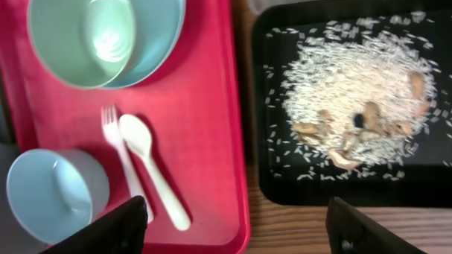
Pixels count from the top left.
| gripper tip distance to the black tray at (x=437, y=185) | 10.0 inches |
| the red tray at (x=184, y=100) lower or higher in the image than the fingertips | Higher |
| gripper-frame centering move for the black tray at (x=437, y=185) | Right by 8.0 inches, down by 3.6 inches |
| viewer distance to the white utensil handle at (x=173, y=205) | 11.6 inches |
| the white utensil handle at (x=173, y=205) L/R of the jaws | Left |
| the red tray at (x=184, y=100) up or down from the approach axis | Down |
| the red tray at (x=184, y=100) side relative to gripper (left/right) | Left |
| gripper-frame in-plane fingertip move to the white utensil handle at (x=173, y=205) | Left by 3.1 inches, down by 5.7 inches |
